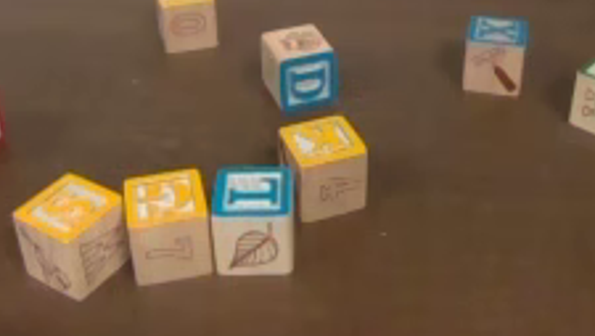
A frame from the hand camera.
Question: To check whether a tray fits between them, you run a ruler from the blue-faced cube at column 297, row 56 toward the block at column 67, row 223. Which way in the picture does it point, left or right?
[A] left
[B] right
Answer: [A]

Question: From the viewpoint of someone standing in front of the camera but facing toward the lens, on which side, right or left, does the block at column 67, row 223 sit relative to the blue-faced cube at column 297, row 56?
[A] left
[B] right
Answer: [B]

